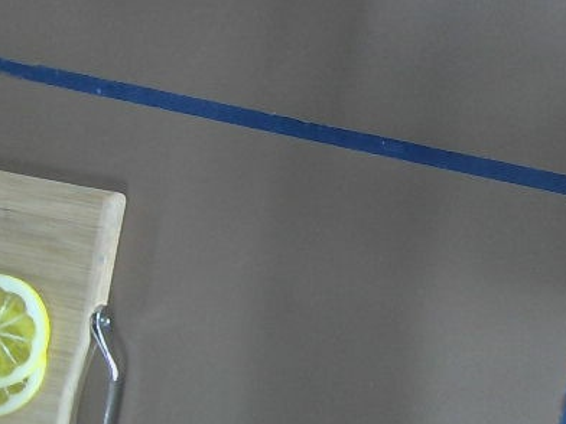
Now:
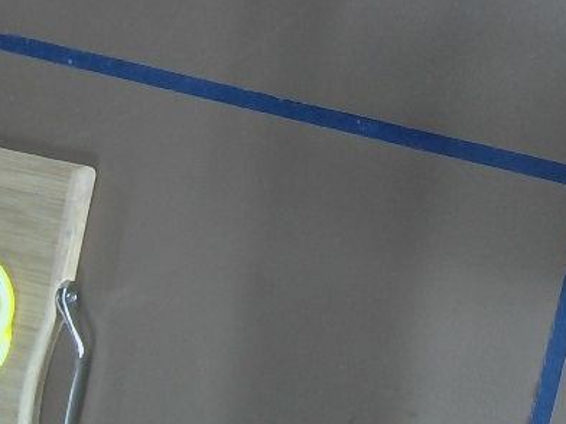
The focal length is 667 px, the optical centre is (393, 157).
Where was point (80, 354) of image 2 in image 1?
[114, 377]
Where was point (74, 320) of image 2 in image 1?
[107, 344]
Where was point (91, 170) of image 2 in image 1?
[122, 197]
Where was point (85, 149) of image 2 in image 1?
[115, 176]
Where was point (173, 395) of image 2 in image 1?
[207, 416]
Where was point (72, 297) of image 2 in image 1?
[106, 321]
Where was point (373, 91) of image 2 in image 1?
[396, 112]
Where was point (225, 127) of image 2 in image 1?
[253, 151]
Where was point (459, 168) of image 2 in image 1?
[483, 185]
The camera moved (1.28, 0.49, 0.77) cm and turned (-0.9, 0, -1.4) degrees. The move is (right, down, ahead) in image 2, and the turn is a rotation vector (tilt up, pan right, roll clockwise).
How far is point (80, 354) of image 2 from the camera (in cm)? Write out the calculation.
Same point in image 1: (114, 377)
Lens distortion: small
Without the rotation = (114, 377) rotated by (0.9, 0, 1.4) degrees = (110, 359)
Parallax in x = 110 - 80 = 30 px
Pixels from centre = 110 - 393 = -283 px
Depth = (focal length * move right - pixels from centre * move ahead) / parallax = (667 * 1.28 - (-283) * 0.77) / 30 = (853.76 - (-217.91)) / 30 = 1071.67 / 30 = 35.7 cm
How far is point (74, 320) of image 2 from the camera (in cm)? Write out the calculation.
Same point in image 1: (107, 344)
Lens distortion: small
Without the rotation = (107, 344) rotated by (0.9, 0, 1.4) degrees = (104, 326)
Parallax in x = 104 - 74 = 30 px
Pixels from centre = 104 - 393 = -289 px
Depth = (focal length * move right - pixels from centre * move ahead) / parallax = (667 * 1.28 - (-289) * 0.77) / 30 = (853.76 - (-222.53)) / 30 = 1076.29 / 30 = 35.9 cm
